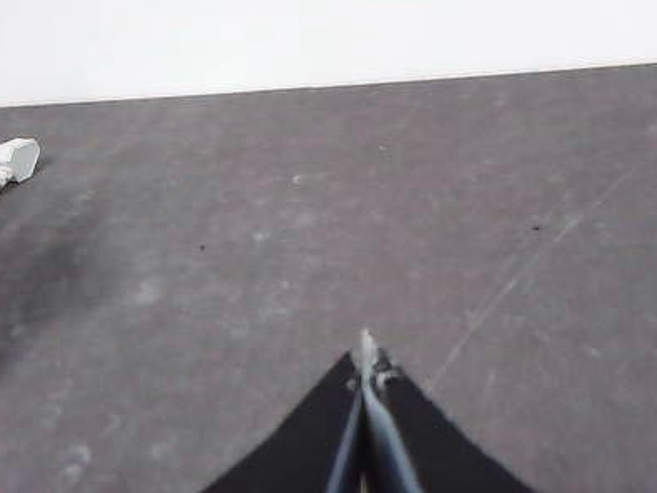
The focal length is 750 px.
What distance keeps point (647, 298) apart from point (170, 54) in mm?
533

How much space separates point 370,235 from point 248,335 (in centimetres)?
12.2

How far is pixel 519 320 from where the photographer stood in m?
0.420

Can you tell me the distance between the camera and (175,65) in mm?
770

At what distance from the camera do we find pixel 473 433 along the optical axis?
0.353 m

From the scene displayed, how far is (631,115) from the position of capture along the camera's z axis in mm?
633

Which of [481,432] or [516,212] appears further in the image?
[516,212]

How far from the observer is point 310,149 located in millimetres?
642

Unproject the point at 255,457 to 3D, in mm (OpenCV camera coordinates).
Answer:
(-9, 25, 92)

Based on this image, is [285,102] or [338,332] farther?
[285,102]

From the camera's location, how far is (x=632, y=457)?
33.2 cm

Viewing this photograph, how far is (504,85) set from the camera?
2.379ft

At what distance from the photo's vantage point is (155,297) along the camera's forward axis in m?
0.480

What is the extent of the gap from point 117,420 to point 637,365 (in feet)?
0.875

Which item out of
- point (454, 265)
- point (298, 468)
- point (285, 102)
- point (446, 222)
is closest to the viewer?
point (298, 468)

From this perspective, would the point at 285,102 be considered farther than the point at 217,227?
Yes

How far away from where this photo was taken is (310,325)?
43.8cm

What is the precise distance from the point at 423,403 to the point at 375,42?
0.674 meters

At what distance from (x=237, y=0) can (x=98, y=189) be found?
243 millimetres

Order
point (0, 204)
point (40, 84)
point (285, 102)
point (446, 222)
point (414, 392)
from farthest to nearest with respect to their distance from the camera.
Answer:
point (40, 84)
point (285, 102)
point (0, 204)
point (446, 222)
point (414, 392)

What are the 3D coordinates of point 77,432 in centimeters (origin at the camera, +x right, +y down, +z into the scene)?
(-12.5, 9.3, 38.6)

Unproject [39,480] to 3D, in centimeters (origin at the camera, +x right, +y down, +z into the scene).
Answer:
(-13.4, 10.9, 36.1)

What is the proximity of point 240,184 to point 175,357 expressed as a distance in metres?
0.206
